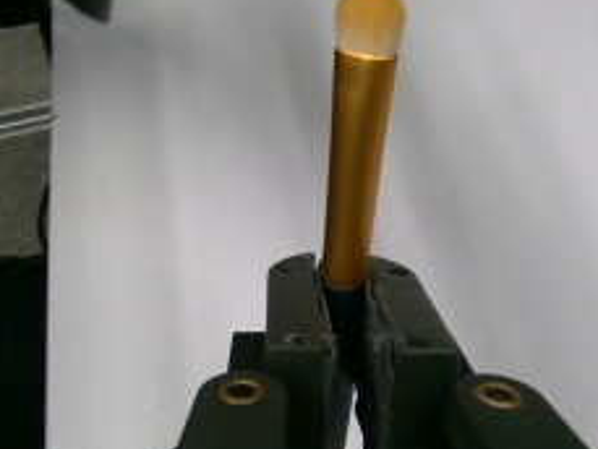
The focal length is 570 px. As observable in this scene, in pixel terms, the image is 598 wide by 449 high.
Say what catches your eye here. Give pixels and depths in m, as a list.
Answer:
- makeup brush (359, 142): 0.082 m

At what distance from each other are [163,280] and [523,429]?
0.644ft

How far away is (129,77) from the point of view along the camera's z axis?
30.7 cm

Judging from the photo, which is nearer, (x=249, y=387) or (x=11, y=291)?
(x=249, y=387)

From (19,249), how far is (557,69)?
38.64 inches

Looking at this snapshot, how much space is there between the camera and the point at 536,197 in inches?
9.63

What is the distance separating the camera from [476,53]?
29.3cm

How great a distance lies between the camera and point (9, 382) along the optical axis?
1.064ft

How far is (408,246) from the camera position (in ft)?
0.776

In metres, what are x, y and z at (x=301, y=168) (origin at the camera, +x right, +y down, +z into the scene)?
(0.001, -0.025, 0.264)

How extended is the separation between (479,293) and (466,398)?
0.165m

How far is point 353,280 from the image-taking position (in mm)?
92

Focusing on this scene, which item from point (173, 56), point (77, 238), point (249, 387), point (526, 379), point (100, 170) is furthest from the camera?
point (173, 56)

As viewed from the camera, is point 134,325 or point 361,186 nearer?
point 361,186

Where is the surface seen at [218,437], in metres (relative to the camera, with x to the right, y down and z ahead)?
(-0.009, 0.023, 0.060)

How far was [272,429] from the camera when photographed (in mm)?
61

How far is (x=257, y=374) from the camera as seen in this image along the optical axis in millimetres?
71

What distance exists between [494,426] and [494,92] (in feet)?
0.799
